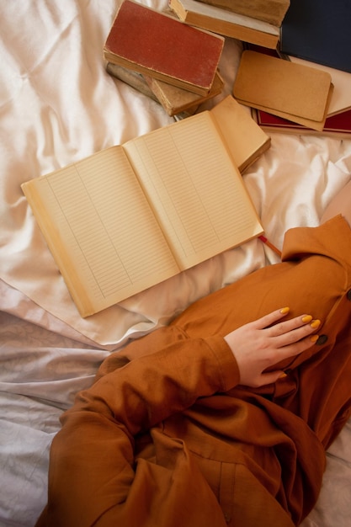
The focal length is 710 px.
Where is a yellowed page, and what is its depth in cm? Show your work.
Location: (100, 231)
Edges: (68, 167), (130, 295)
Size in pixels = sqrt((130 - 68)**2 + (295 - 167)**2) = 142 px
True size ~ 26.2 cm
Depth = focal length * true size / size in pixels = 710 * 26.2 / 142 = 131.0 cm
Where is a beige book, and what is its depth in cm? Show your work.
Location: (143, 211)
Edges: (52, 250), (237, 169)
Size in pixels = sqrt((237 - 52)**2 + (250 - 169)**2) = 202 px
True size ~ 37.9 cm
Depth = focal length * true size / size in pixels = 710 * 37.9 / 202 = 133.2 cm
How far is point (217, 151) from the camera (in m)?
1.40
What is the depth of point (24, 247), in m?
1.27
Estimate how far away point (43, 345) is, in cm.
129.0
